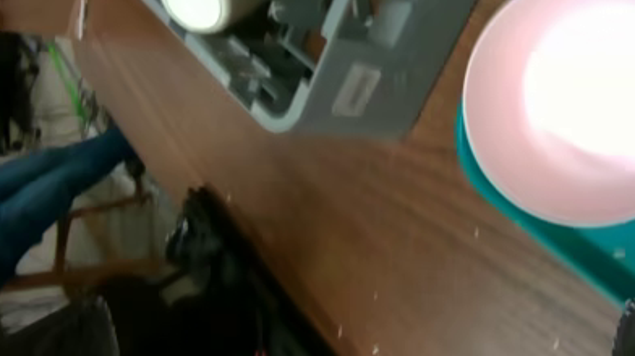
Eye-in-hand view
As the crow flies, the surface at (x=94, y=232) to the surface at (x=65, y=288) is 39 centimetres.
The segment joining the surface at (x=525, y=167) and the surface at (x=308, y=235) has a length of 22 centimetres.
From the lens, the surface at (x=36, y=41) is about 337 centimetres away.
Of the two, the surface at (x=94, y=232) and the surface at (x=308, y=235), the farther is the surface at (x=94, y=232).
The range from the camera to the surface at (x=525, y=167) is 27 centimetres.
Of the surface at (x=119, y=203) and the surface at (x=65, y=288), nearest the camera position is the surface at (x=65, y=288).
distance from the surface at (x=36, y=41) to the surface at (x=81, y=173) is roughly 193 centimetres
